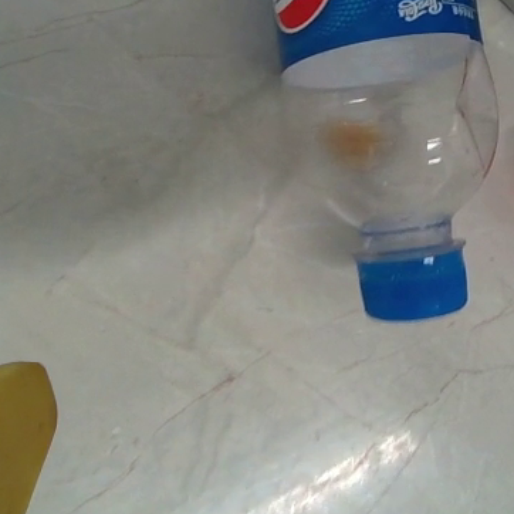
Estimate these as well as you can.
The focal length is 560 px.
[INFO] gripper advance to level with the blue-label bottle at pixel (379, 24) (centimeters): 7
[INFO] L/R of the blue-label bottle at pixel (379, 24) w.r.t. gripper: right
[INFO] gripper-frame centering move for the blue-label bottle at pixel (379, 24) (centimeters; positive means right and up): (1, 5)
